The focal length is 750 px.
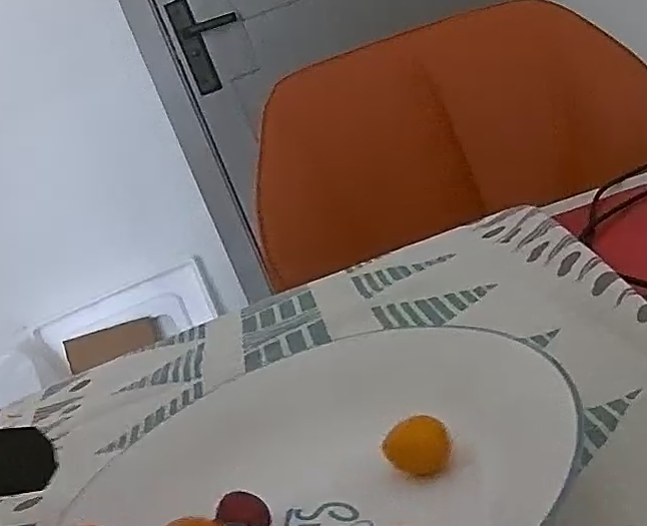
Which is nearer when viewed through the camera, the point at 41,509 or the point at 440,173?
the point at 41,509

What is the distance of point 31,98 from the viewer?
1665mm

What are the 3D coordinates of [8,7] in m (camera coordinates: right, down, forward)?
(-0.739, -0.630, 1.606)

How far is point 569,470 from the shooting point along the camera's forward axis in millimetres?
196

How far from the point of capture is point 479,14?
2.767 feet

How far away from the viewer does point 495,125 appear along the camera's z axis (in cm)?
81.3

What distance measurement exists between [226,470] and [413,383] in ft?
0.297

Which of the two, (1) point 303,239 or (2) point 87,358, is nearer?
(1) point 303,239

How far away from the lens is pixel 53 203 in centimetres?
173.1

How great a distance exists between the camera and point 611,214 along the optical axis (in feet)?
1.647

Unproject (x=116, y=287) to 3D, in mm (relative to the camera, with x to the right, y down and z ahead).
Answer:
(-505, 52, 1788)

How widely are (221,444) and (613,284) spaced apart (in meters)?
0.201

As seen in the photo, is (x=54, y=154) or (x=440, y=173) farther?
(x=54, y=154)

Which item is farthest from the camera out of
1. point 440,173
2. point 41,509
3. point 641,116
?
point 440,173

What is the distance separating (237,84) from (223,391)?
4.709 feet

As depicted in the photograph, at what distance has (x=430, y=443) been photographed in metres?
0.272

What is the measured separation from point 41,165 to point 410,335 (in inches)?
62.03

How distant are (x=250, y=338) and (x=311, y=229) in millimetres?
272

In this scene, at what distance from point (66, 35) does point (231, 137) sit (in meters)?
0.468

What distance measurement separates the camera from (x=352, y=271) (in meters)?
0.567

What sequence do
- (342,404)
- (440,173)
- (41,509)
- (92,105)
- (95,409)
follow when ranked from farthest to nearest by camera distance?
(92,105) → (440,173) → (95,409) → (41,509) → (342,404)

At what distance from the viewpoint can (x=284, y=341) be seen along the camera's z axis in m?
0.474

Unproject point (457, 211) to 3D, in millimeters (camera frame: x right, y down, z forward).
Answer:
(145, -57, 810)
